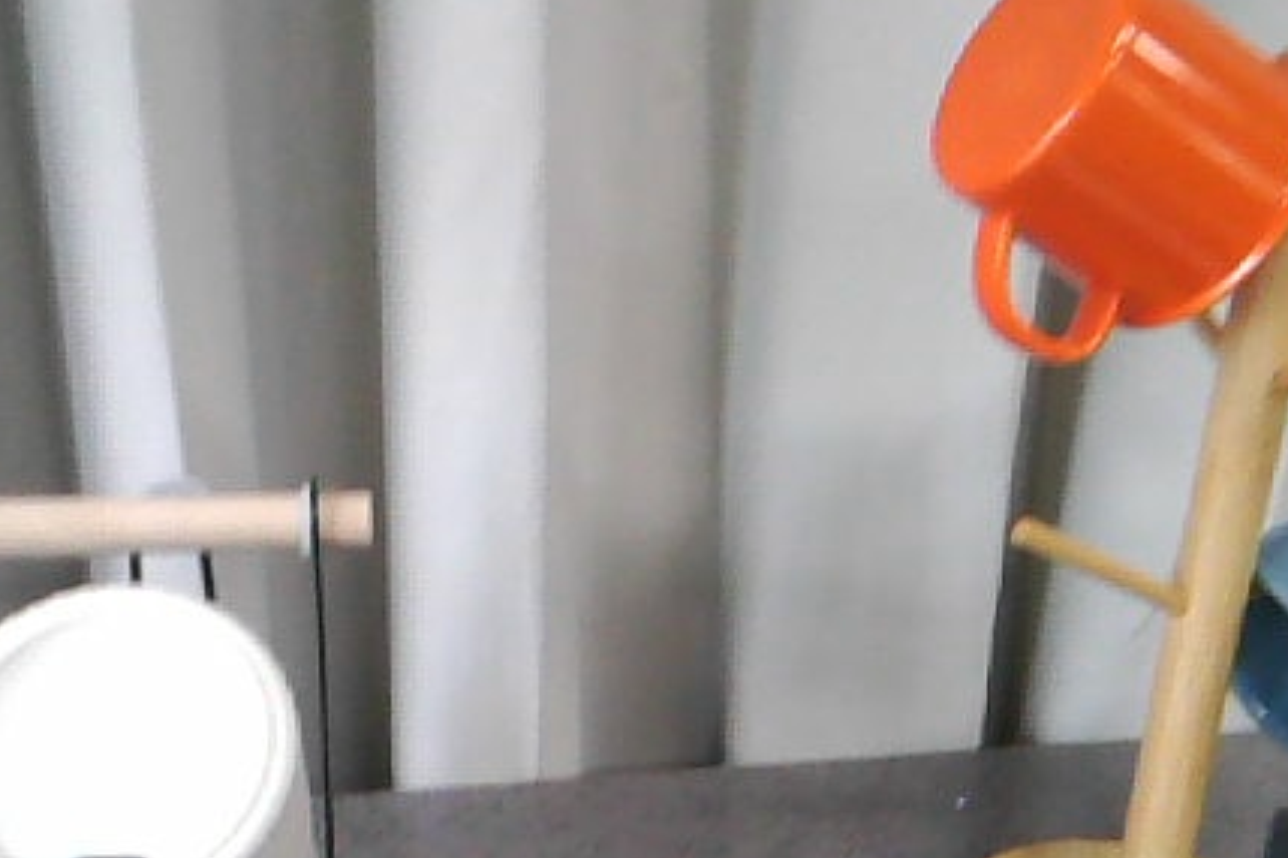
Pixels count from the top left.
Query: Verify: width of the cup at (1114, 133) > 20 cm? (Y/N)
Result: N
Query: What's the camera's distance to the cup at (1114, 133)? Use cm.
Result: 34.7 cm
